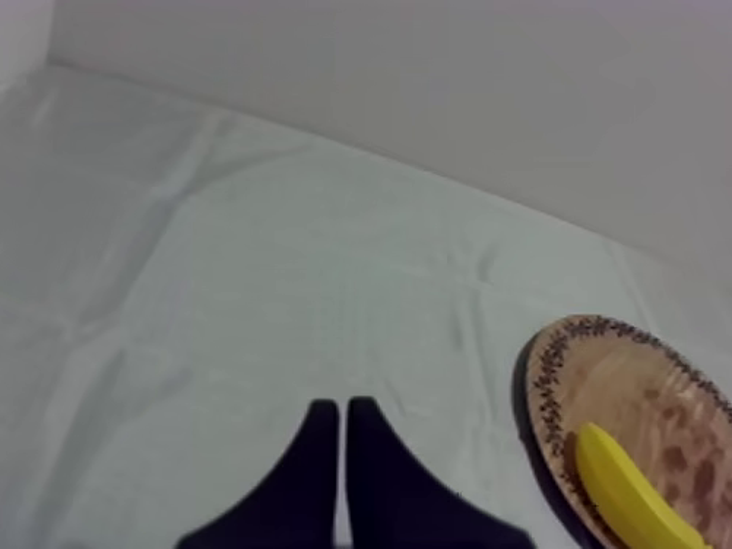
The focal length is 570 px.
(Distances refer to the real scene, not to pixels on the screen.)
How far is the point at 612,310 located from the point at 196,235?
1.347ft

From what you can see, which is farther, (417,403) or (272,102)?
(272,102)

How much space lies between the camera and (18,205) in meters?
0.402

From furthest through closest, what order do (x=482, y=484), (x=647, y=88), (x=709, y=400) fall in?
(x=647, y=88) → (x=709, y=400) → (x=482, y=484)

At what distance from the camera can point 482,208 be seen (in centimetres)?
62.3

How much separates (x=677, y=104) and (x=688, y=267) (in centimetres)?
23.5

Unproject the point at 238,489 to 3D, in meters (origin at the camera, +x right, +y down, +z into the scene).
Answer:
(-0.068, 0.117, 0.285)

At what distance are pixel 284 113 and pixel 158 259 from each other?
0.291m

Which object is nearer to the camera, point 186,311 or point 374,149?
point 186,311

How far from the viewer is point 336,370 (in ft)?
1.233

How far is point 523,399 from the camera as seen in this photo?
1.301ft

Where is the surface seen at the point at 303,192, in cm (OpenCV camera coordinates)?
(-6.0, -7.9, 53.4)

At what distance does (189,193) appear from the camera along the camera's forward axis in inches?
18.90

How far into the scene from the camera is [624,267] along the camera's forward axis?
62.6 cm

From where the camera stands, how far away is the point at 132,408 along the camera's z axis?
303 millimetres

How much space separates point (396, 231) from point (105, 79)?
1.319 ft

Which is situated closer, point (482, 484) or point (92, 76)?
point (482, 484)

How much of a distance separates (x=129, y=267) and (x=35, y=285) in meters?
0.072

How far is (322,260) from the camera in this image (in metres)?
0.463

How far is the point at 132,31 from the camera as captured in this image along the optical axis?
1.920 ft

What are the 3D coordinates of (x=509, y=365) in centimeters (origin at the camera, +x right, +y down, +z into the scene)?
(11.2, 7.1, 42.7)

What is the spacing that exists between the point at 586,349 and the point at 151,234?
1.235 feet

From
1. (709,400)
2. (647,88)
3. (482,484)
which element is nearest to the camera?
(482,484)
